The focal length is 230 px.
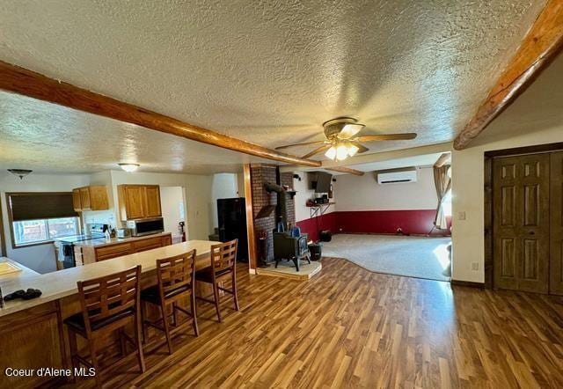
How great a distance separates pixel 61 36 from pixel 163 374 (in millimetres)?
2540

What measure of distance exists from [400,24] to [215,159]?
3.48 metres

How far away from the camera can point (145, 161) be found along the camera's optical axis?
154 inches

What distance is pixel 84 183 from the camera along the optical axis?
5.54 metres

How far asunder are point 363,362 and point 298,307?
1.19 metres

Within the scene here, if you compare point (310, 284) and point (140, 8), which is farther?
point (310, 284)

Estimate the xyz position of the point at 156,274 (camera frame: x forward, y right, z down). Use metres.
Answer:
(2.65, -1.45, 0.92)

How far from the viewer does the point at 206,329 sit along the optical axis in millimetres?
2746

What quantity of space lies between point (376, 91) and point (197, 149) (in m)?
2.35

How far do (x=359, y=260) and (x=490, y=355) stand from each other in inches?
122

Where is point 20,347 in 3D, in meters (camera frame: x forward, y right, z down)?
(1.86, -2.11, 1.23)

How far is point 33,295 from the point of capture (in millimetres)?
1825

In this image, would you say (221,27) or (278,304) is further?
(278,304)

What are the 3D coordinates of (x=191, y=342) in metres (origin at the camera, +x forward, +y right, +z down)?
(2.51, -0.98, 1.62)

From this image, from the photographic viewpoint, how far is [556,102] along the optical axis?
212 cm

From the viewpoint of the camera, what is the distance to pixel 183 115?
1.98m

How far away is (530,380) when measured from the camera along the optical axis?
1813 millimetres

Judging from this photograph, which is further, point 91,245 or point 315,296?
point 91,245

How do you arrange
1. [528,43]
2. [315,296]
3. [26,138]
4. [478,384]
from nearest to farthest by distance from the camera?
[528,43], [478,384], [26,138], [315,296]

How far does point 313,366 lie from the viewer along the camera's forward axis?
2.07 metres

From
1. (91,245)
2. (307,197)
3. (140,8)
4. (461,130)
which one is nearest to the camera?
(140,8)

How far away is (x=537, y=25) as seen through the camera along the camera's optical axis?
1.06m

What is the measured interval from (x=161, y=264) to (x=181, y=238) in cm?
524
